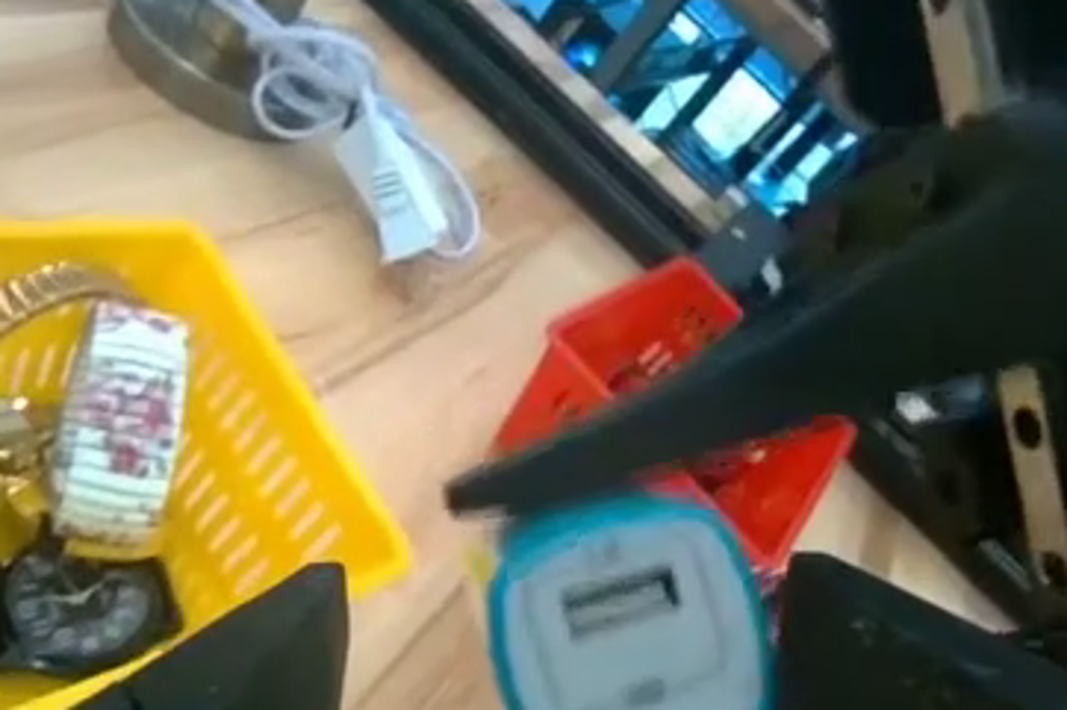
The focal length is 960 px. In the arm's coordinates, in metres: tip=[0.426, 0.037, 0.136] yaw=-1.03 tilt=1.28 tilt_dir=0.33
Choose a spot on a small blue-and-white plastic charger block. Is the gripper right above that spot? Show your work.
Small blue-and-white plastic charger block: at (629, 643)
Going straight down, the gripper lands at: (569, 611)
Error right in the image: about 0.009 m
Error up in the image: about -0.001 m
Image right, in the arm's axes = (cos(yaw), sin(yaw)) = (cos(-1.03), sin(-1.03)) = (0.515, -0.857)
Image up, in the arm's axes = (-sin(yaw), cos(yaw)) = (0.857, 0.515)
Move = error right * image right + error up * image up = 0.009 * (0.515, -0.857) + (-0.001) * (0.857, 0.515) = (0.004, -0.008) m
Target = tip + move = (0.426, 0.037) + (0.004, -0.008) = (0.430, 0.029) m
Distance to move = sqrt(0.004^2 + (-0.008)^2) = 0.009 m
Lined up (within 0.02 m)? 0.009 < 0.02, so yes
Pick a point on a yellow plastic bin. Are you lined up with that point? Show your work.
Yellow plastic bin: at (263, 428)
Going straight down, the gripper lands at: (569, 611)
Error right in the image: about -0.017 m
Error up in the image: about 0.113 m
Image right, in the arm's axes = (cos(yaw), sin(yaw)) = (cos(-1.03), sin(-1.03)) = (0.515, -0.857)
Image up, in the arm's axes = (-sin(yaw), cos(yaw)) = (0.857, 0.515)
Move = error right * image right + error up * image up = -0.017 * (0.515, -0.857) + 0.113 * (0.857, 0.515) = (0.088, 0.073) m
Target = tip + move = (0.426, 0.037) + (0.088, 0.073) = (0.514, 0.110) m
Distance to move = sqrt(0.088^2 + 0.073^2) = 0.114 m
Lined up (within 0.02 m)? 0.114 >= 0.02, so no
